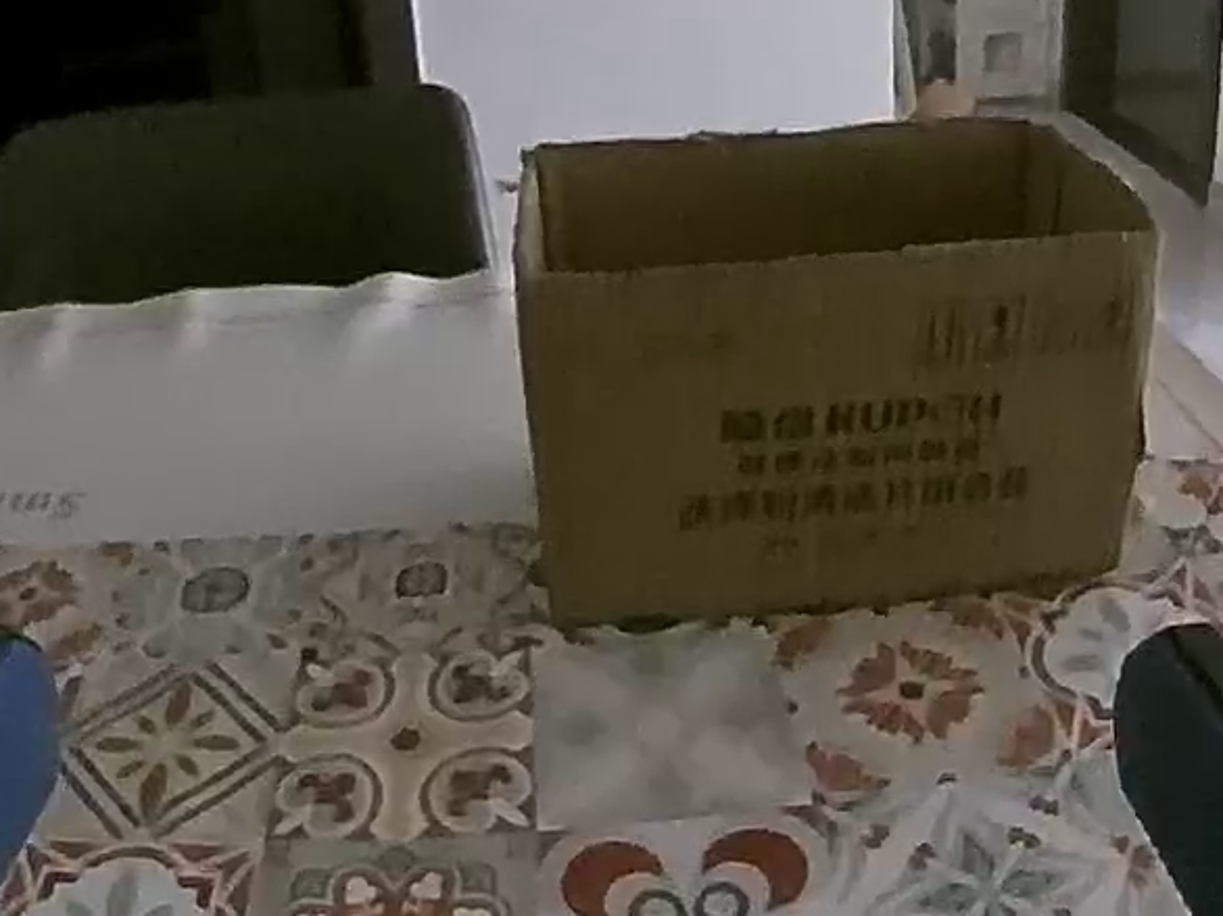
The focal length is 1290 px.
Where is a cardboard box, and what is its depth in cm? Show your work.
Position in the image: (831, 407)
Edge pixels: (522, 391), (1149, 348)
Size in pixels = sqrt((1149 - 522)^2 + (391 - 348)^2) = 628 px
Physical size: about 22.9 cm
Depth = focal length * physical size / size in pixels = 1290 * 22.9 / 628 = 47.0 cm
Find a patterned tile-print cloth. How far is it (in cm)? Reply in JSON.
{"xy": [370, 814], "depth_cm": 40.2}
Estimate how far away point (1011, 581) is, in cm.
48.2
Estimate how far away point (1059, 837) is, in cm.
36.4
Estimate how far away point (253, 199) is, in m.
0.880
